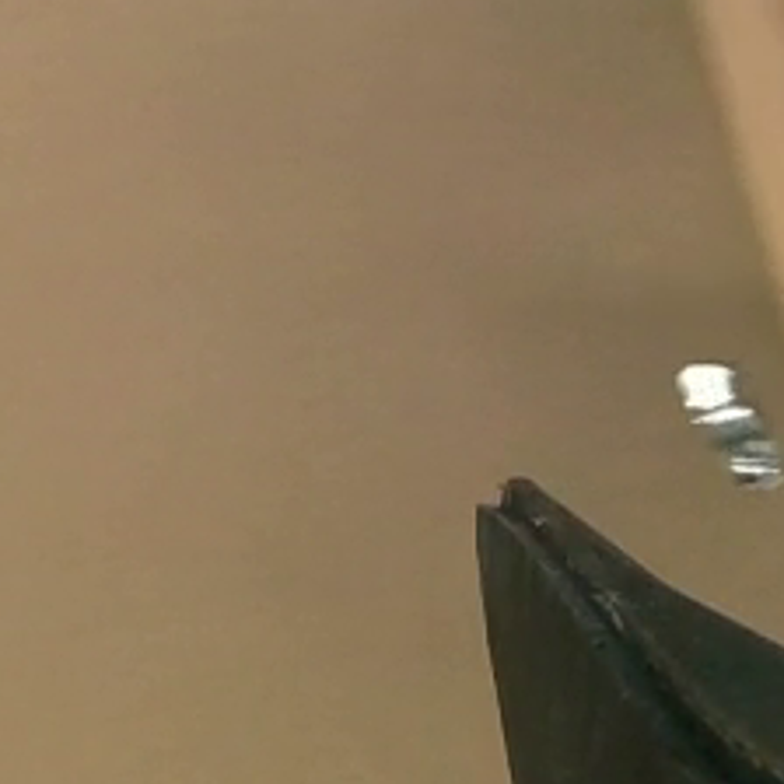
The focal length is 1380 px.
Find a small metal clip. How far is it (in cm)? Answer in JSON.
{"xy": [715, 400], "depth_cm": 23.7}
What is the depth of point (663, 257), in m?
0.24
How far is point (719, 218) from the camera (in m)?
0.23
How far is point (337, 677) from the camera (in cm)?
28.7
